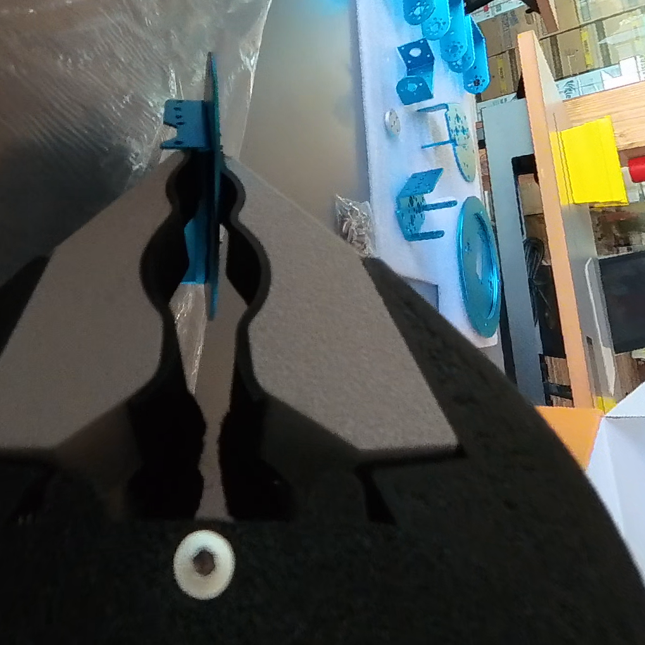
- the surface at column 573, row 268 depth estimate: 4.0 ft.
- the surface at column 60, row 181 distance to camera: 0.5 ft.
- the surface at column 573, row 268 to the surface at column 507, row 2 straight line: 12.1 ft.
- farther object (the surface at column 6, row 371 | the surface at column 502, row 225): The surface at column 502, row 225.
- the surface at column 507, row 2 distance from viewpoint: 12.8 ft.
